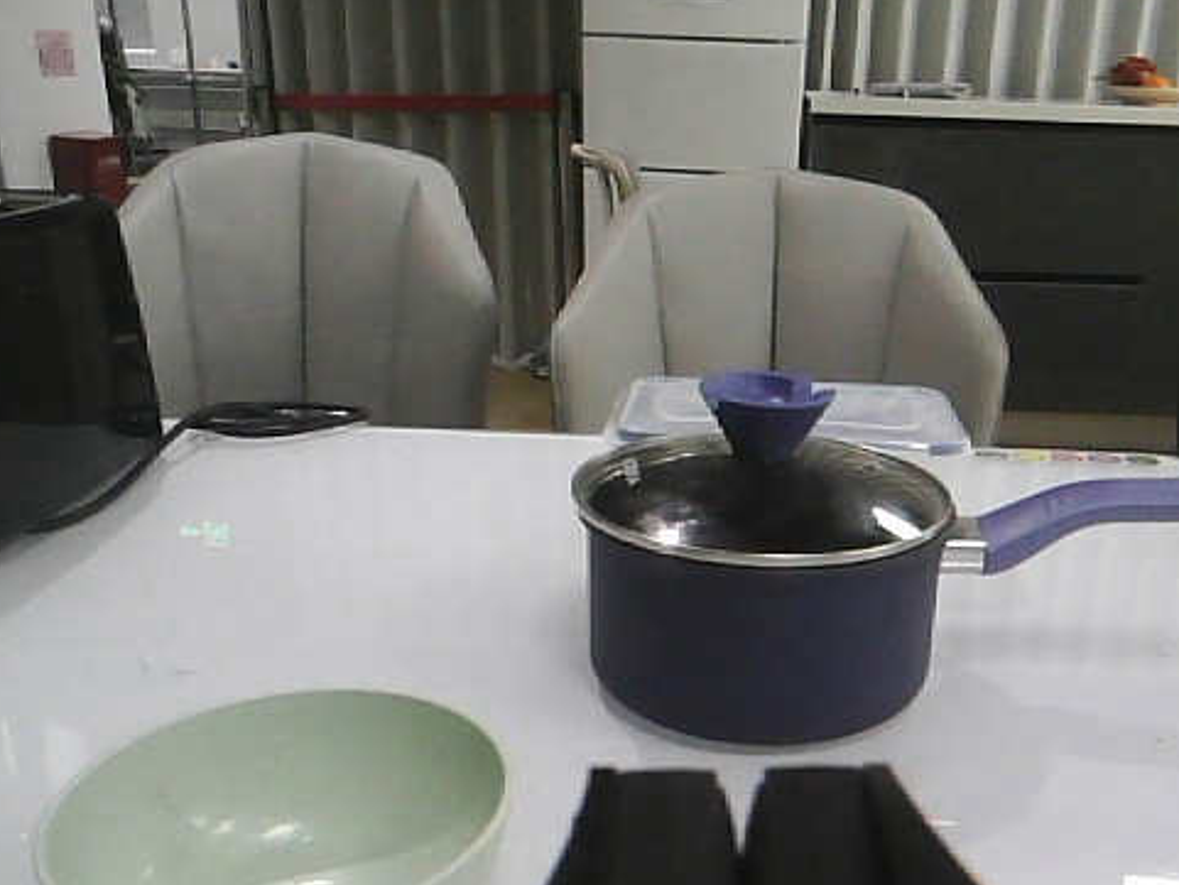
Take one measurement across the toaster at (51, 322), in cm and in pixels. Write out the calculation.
Physical span ≈ 19.2 cm
Edges: (51, 194), (51, 518)
Apparent span = 518 − 194 = 324 px
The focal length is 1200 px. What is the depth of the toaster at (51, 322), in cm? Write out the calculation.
Distance from the camera = focal length × physical span / apparent span = 1200 × 19.2 / 324 = 71.1 cm
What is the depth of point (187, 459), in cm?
85.1
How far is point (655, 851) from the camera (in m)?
0.10
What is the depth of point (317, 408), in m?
0.96
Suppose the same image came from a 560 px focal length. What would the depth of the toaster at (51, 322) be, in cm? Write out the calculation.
Distance from the camera = focal length × physical span / apparent span = 560 × 19.2 / 324 = 33.2 cm
